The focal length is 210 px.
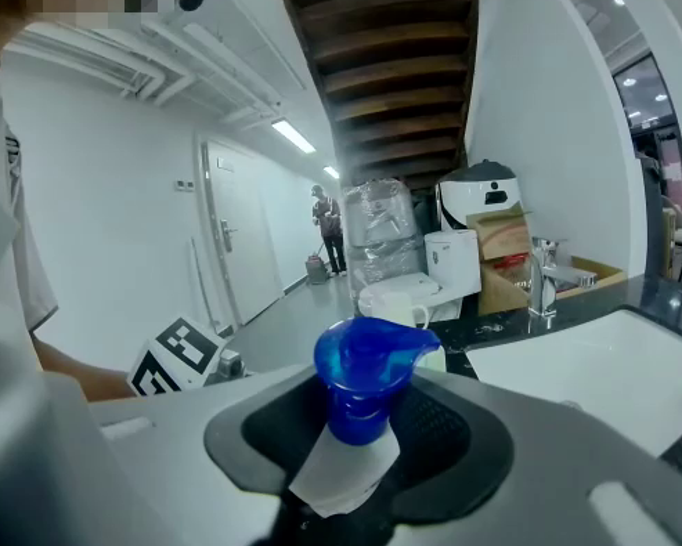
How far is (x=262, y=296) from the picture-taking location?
2.509m

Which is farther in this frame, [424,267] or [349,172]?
[349,172]

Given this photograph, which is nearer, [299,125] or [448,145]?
[448,145]

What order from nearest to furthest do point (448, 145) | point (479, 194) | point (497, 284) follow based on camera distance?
point (497, 284), point (479, 194), point (448, 145)

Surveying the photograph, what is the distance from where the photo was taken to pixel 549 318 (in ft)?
1.028

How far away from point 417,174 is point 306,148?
6.343 ft

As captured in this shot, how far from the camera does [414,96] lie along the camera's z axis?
1.338 m

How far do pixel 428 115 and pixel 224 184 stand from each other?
2183 mm

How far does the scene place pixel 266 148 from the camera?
9.322 feet

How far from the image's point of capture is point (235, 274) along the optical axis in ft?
6.987

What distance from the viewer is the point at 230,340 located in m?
1.885

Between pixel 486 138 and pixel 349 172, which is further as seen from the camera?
pixel 349 172

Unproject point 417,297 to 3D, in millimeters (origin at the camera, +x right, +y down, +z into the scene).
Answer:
(367, 124, 968)

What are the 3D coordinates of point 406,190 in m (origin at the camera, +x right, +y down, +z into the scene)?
(0.439, -0.571, 1.319)

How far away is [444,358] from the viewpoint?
304 mm

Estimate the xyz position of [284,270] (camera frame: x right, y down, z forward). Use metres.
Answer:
(-0.841, -0.038, 3.079)

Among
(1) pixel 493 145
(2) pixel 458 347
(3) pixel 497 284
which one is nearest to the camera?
(2) pixel 458 347

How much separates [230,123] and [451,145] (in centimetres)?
257.3

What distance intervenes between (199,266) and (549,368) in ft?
7.213

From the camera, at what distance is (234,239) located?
2160 mm

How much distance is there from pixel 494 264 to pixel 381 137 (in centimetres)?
153.5

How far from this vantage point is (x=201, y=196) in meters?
1.762

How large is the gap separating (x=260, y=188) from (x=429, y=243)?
2.463m
